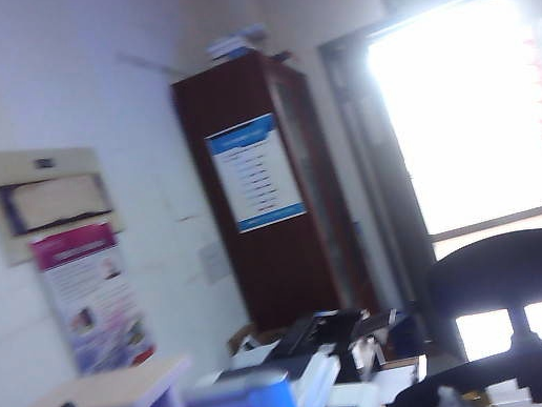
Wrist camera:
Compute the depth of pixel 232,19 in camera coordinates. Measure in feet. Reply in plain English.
I'd estimate 8.2 ft.

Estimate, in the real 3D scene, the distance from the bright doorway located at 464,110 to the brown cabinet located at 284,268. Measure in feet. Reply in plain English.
The distance is about 5.2 ft.

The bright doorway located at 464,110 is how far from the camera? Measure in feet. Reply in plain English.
The bright doorway located at 464,110 sits about 9.1 ft away.

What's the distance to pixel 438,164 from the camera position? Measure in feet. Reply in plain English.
9.4 ft, roughly.

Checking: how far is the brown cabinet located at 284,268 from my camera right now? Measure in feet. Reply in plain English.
It's roughly 6.5 ft from the lens.

